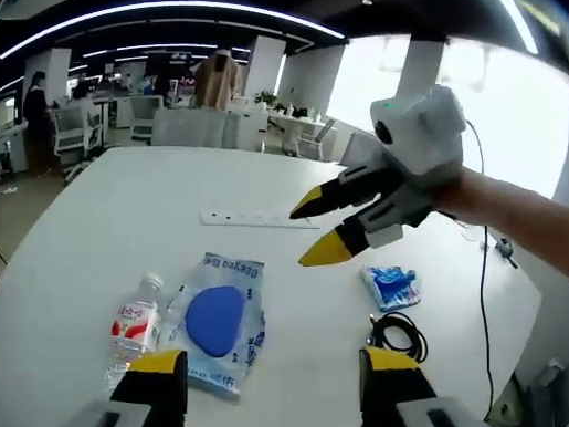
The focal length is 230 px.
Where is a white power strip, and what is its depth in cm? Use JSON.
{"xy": [209, 218], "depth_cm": 49.3}
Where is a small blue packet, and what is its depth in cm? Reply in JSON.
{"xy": [393, 285], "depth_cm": 41.4}
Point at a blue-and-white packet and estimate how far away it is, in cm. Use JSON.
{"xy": [221, 374], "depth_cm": 23.9}
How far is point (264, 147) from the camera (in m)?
4.124
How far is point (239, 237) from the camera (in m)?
0.465
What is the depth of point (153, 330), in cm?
22.5
